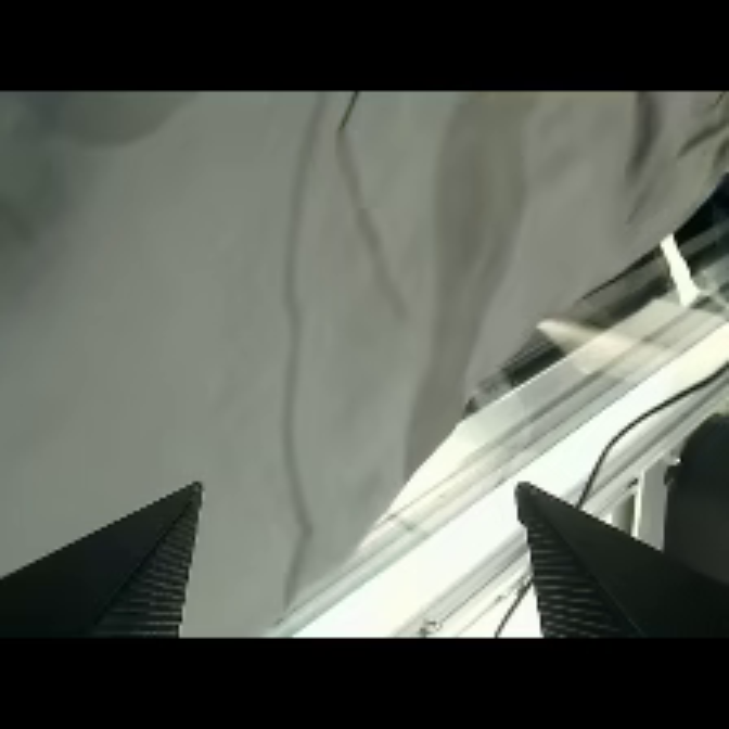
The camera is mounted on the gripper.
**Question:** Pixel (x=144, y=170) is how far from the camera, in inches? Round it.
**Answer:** 10in.

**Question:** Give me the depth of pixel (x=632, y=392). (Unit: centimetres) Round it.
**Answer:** 45cm.

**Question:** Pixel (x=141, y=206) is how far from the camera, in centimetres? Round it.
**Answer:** 26cm.

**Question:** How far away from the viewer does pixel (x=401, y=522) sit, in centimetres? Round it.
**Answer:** 37cm.

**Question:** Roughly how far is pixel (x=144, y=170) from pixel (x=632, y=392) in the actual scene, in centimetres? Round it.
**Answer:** 32cm.

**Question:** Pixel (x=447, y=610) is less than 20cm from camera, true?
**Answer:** No.

